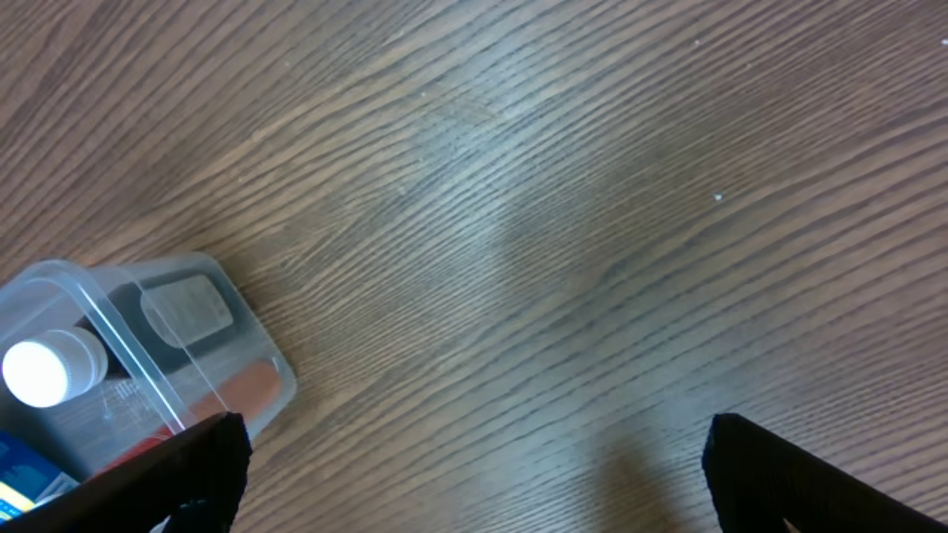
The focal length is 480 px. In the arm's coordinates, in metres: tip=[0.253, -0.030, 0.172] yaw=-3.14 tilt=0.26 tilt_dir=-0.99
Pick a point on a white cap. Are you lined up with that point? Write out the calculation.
White cap: at (57, 361)
Going straight down, the gripper lands at: (517, 258)
Offset right in the image ≈ -0.182 m
Offset up in the image ≈ -0.029 m
Image right, in the arm's axes = (cos(yaw), sin(yaw)) = (cos(-3.14), sin(-3.14)) = (-1.000, -0.002)
Image up, in the arm's axes = (-sin(yaw), cos(yaw)) = (0.002, -1.000)
Move = offset right × image right + offset up × image up = -0.182 × (-1.000, -0.002) + (-0.029) × (0.002, -1.000) = (0.182, 0.029) m
Goal = tip + move = (0.253, -0.030) + (0.182, 0.029) = (0.435, -0.001) m
Distance to move = √(0.182² + 0.029²) = 0.184 m
Lined up (within 0.02 m)? 0.184 ≥ 0.02, so no
